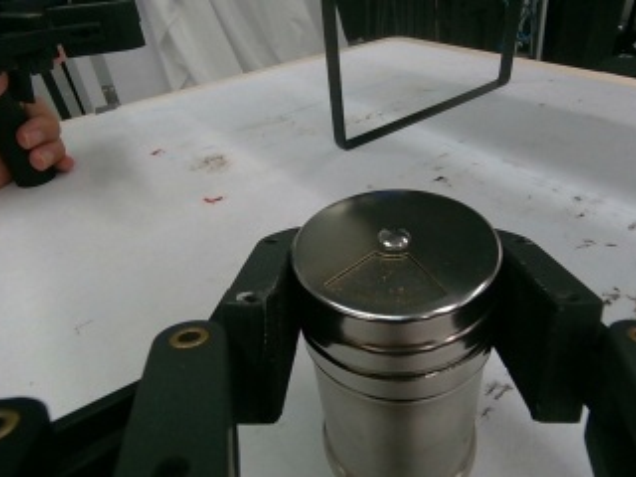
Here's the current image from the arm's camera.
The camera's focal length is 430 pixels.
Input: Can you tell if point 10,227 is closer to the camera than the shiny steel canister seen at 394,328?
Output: no
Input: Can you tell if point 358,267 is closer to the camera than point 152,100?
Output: yes
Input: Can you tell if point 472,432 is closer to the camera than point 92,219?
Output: yes
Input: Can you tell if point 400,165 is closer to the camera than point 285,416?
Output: no
